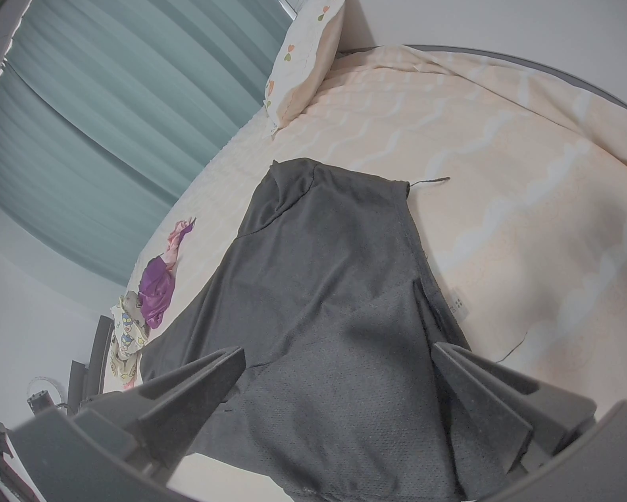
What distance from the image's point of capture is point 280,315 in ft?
0.627

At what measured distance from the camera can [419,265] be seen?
0.126 meters

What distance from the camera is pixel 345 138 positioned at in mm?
280

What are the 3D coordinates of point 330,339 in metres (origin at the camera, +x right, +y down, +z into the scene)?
(0.010, 0.055, 0.122)

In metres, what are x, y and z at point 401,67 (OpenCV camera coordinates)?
(0.165, -0.360, 0.293)

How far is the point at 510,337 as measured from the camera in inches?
3.11

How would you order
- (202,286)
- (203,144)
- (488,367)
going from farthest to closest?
(203,144) > (202,286) > (488,367)

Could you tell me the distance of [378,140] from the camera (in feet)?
0.756

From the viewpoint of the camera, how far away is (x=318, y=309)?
16.5cm

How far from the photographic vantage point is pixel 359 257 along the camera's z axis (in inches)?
6.55

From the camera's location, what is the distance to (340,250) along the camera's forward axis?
0.182m

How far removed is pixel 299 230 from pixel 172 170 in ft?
5.515

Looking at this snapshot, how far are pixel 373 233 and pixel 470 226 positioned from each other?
77 millimetres

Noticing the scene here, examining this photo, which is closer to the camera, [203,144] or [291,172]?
[291,172]

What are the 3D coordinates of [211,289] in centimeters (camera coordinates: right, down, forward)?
(-14.7, 5.5, 27.9)

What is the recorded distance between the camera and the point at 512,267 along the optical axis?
0.299ft

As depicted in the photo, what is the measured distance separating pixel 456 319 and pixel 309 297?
117 mm

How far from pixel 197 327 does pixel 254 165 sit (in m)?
0.369

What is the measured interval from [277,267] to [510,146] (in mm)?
261

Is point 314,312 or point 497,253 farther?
point 314,312

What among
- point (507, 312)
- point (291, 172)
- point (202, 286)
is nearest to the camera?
point (507, 312)

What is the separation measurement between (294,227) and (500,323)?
20.9 cm

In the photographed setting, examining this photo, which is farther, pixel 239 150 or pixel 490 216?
pixel 239 150
